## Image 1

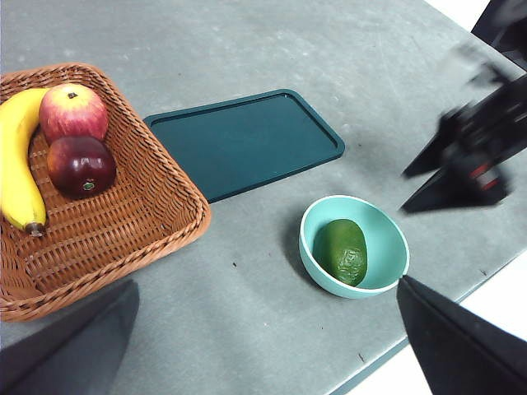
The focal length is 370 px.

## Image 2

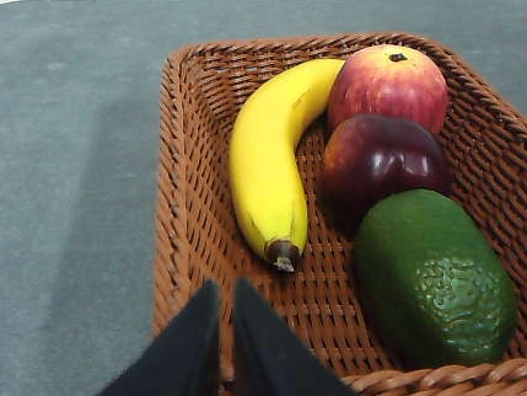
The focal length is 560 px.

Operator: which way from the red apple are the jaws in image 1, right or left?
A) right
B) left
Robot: A
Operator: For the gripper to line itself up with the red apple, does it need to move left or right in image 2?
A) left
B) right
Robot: B
